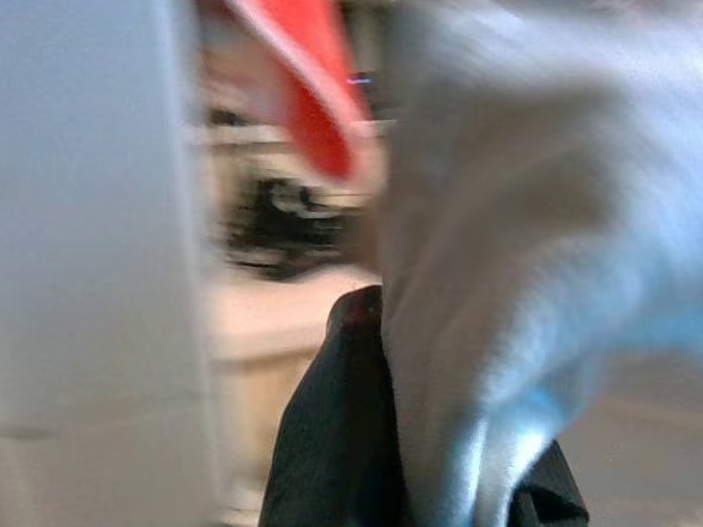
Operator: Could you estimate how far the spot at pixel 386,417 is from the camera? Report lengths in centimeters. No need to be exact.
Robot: About 6cm
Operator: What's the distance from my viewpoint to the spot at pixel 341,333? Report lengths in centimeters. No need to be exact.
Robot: About 7cm
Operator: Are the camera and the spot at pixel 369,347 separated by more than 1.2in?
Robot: Yep
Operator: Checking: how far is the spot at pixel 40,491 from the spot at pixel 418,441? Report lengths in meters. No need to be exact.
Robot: About 0.34m
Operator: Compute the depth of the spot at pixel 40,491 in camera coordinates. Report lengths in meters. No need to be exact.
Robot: About 0.30m
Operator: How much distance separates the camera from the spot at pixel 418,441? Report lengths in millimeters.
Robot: About 59mm
